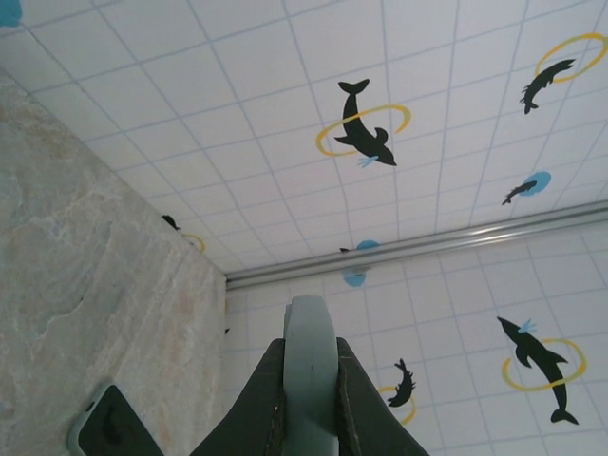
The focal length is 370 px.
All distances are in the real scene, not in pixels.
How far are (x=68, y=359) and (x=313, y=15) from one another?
1.362 feet

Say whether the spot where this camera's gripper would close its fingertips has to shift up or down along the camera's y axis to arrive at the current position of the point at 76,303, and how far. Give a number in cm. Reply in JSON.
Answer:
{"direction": "down", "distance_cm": 4.4}

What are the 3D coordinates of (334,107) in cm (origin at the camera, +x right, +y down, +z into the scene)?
(4.0, -15.2, 46.3)

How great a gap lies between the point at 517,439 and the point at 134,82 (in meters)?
0.75

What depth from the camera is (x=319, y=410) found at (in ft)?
0.25

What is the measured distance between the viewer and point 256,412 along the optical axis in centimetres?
6.0

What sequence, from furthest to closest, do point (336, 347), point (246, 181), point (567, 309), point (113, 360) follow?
point (567, 309) → point (246, 181) → point (113, 360) → point (336, 347)

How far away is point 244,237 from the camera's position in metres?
0.71

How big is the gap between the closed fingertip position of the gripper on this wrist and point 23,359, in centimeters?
34.0

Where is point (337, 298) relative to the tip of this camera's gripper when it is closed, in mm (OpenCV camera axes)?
(71, 111, 681)

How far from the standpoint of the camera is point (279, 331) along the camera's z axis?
776mm

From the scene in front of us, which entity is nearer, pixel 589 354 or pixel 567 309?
pixel 589 354

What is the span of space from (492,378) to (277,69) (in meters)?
0.61

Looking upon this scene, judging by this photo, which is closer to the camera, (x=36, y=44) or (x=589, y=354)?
(x=36, y=44)

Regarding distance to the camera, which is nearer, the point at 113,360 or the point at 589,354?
the point at 113,360

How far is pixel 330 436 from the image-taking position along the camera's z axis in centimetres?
7.8

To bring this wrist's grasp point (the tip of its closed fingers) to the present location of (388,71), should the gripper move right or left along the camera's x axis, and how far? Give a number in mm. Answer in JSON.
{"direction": "right", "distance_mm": 96}

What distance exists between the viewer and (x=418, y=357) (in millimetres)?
686

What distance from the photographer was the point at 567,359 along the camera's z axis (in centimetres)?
62.8

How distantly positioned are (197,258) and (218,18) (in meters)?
0.42

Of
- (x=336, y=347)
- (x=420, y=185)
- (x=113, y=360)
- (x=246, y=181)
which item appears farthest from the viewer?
(x=420, y=185)

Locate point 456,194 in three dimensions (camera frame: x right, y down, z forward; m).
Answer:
(0.268, -0.062, 0.647)

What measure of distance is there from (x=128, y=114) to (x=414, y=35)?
33.5 cm

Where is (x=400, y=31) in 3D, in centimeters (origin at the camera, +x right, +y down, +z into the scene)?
(10.1, -20.5, 38.3)

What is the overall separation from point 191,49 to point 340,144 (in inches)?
8.96

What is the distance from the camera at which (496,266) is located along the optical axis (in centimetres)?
72.9

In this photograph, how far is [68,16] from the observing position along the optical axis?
33.9 centimetres
